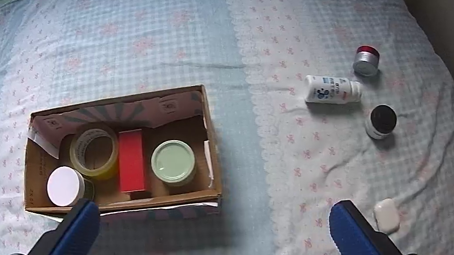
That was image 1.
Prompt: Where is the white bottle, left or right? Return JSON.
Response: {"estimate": "right"}

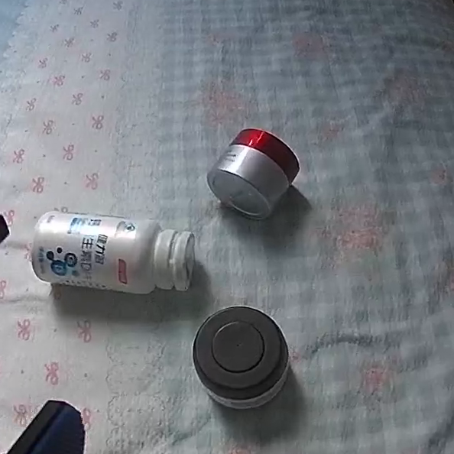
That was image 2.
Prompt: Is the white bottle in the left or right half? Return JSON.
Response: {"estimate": "left"}

